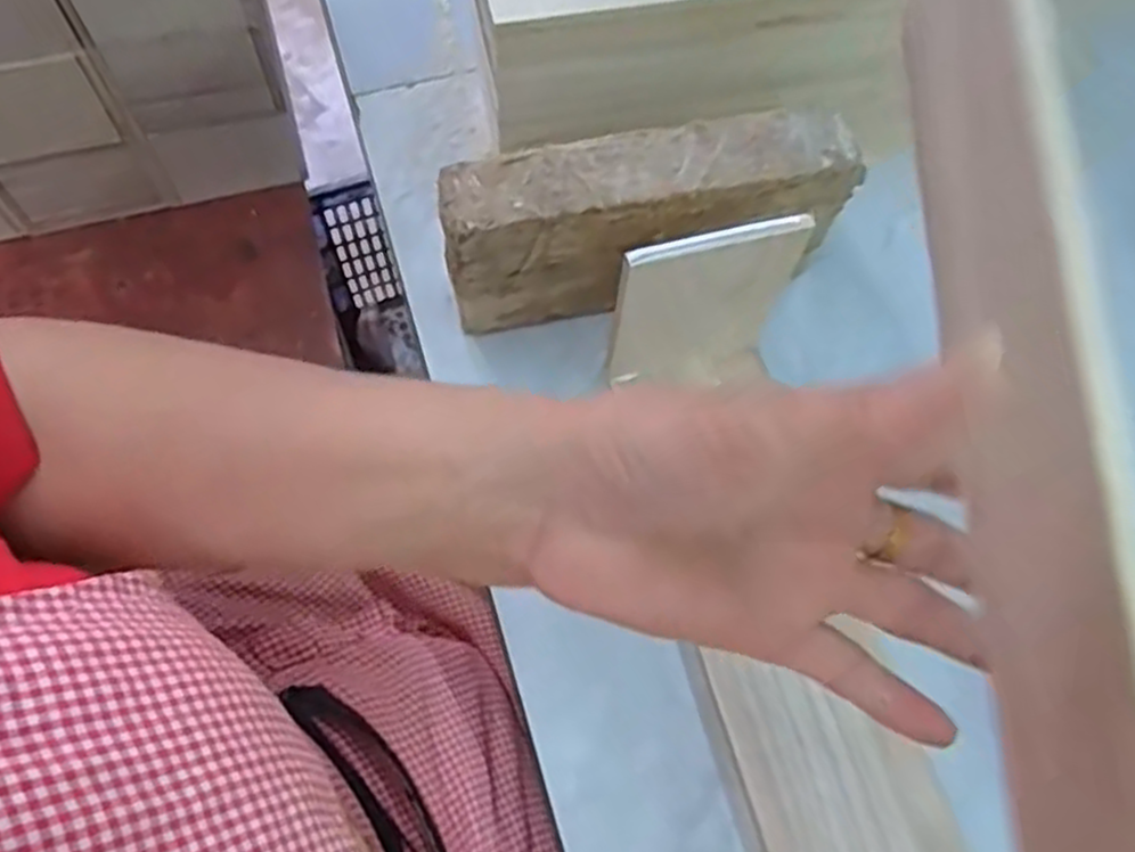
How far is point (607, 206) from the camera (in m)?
0.44
